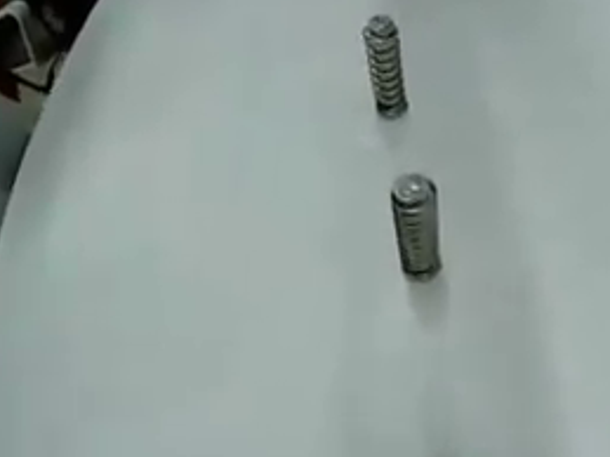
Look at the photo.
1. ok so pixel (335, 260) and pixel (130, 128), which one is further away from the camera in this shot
pixel (130, 128)
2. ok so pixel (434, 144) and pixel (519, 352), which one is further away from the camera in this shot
pixel (434, 144)
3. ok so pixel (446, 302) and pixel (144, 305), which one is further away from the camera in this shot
pixel (144, 305)
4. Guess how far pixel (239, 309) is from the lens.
22 centimetres
